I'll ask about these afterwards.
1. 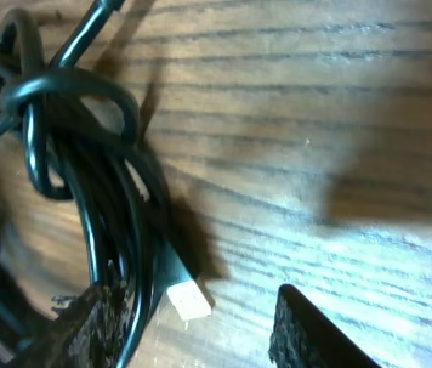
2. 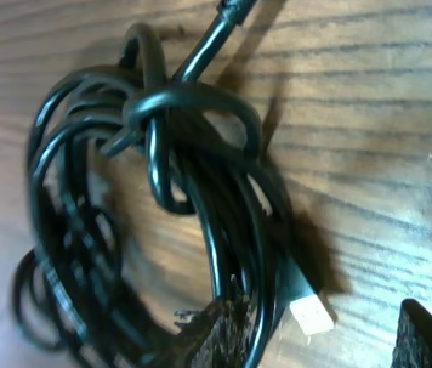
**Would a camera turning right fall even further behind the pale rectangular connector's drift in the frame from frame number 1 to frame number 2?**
no

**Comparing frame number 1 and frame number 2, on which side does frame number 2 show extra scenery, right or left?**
left

